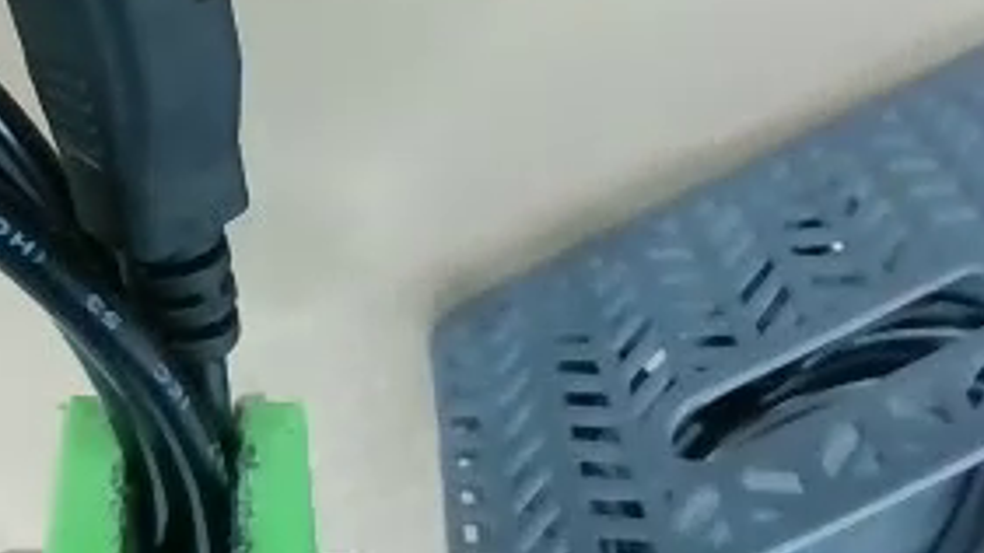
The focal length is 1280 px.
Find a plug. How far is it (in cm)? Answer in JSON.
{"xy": [103, 33], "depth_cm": 10.9}
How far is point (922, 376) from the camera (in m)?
0.250
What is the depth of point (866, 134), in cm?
32.2
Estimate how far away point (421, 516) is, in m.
0.399
